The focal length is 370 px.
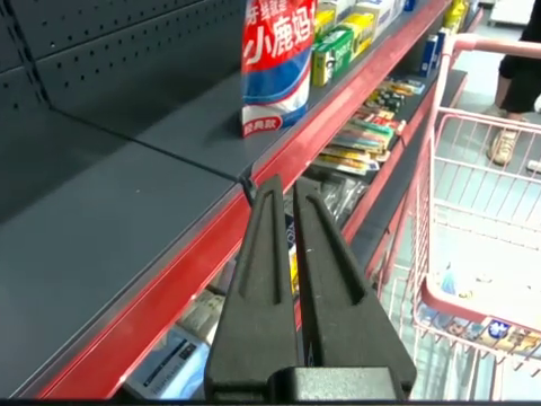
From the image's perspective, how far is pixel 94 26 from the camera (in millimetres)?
486

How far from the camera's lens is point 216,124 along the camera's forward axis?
1.333ft

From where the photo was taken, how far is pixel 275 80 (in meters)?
0.35

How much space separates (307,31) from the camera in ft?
1.21

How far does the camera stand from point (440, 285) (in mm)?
509

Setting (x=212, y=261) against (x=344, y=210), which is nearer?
(x=212, y=261)

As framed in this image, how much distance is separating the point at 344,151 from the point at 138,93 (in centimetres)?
64.1

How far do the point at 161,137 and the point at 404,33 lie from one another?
50.6cm

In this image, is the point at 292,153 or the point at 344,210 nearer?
the point at 292,153

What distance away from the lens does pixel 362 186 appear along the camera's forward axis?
2.973ft

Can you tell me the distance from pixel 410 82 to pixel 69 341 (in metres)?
1.36

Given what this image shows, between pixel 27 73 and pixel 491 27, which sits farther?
pixel 491 27

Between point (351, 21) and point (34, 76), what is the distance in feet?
1.40

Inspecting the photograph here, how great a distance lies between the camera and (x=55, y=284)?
0.25m

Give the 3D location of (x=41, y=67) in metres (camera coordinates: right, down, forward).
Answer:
(-0.275, -0.163, 0.440)

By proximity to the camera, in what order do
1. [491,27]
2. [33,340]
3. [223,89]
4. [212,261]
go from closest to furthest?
[33,340] < [212,261] < [223,89] < [491,27]

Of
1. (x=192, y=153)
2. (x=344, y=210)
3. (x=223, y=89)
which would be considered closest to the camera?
(x=192, y=153)

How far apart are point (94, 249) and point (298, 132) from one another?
0.750 feet

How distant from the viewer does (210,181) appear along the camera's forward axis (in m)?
0.33

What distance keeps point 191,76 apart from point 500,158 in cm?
176.9

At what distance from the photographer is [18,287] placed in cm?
25.3

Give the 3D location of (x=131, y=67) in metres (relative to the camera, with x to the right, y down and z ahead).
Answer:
(-0.205, -0.201, 0.546)

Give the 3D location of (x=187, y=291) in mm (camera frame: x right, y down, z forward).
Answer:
(-63, 68, 283)
